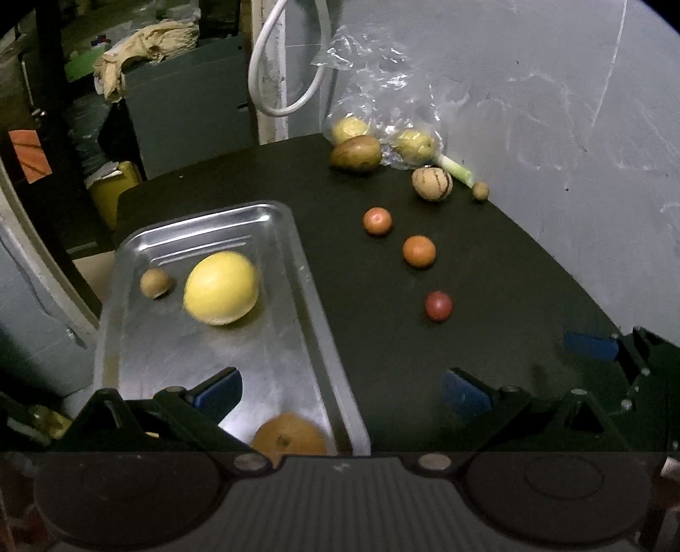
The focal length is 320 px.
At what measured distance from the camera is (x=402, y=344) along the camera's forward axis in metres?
0.26

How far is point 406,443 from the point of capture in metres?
0.20

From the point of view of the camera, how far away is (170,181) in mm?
396

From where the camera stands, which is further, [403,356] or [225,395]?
[403,356]

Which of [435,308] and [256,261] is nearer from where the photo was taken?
[435,308]

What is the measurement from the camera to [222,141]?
39.70 inches

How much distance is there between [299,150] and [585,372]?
48.5 cm

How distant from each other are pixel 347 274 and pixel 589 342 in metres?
0.23

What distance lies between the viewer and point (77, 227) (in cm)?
114.5

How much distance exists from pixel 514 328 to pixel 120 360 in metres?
0.37

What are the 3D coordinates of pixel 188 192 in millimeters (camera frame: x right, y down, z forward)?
(-211, -139, 379)

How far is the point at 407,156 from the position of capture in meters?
0.42

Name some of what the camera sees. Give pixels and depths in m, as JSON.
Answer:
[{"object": "metal tray", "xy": [314, 297], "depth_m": 0.262}, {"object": "small brown fruit", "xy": [155, 283], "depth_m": 0.257}, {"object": "large yellow citrus fruit", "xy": [220, 287], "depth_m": 0.225}]

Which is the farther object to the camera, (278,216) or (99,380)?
(278,216)

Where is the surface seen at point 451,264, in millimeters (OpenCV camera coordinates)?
(115, -31, 319)

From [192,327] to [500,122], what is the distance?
430 mm

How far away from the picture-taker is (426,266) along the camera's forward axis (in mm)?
305

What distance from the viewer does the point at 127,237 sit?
11.89 inches
